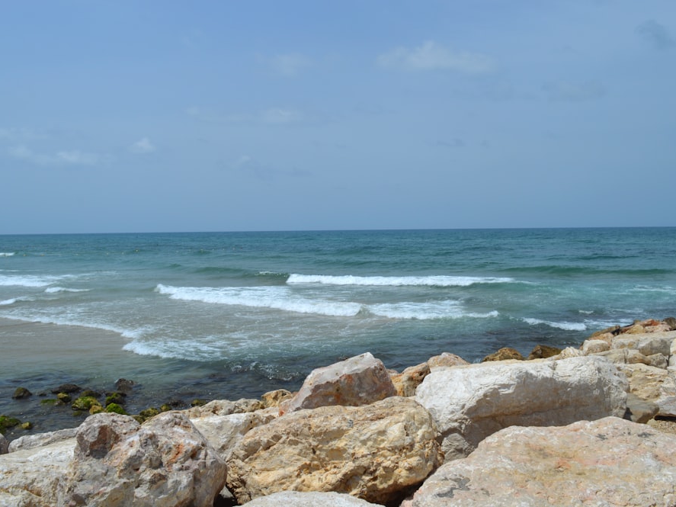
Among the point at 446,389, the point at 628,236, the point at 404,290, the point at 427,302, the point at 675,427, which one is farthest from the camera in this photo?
the point at 628,236

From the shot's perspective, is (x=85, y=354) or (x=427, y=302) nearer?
(x=85, y=354)

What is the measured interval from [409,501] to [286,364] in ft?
29.7

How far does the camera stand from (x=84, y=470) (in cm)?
354

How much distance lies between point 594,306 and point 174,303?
15.4 metres

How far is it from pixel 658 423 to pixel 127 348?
466 inches

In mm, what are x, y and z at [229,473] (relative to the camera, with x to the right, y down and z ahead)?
(-816, 1644, 4331)

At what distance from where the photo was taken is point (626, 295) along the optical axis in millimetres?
22824

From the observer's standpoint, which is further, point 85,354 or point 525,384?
point 85,354

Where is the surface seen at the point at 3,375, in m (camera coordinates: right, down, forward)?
(-6.93, 2.53, 12.03)

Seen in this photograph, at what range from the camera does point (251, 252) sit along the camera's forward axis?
189 ft

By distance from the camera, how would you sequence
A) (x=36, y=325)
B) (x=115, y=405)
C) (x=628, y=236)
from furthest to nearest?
(x=628, y=236) → (x=36, y=325) → (x=115, y=405)

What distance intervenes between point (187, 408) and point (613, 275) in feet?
87.3

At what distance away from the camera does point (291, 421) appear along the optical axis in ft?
14.5

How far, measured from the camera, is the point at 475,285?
26.4 metres

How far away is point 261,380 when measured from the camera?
11.5 metres

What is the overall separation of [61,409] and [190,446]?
7.28 meters

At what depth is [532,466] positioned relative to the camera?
3.47 m

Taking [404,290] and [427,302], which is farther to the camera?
[404,290]

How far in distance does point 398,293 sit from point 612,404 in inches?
761

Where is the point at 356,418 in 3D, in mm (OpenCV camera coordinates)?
(137, 1228, 4303)

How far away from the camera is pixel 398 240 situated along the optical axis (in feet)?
260

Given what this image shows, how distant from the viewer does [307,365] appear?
40.9 feet
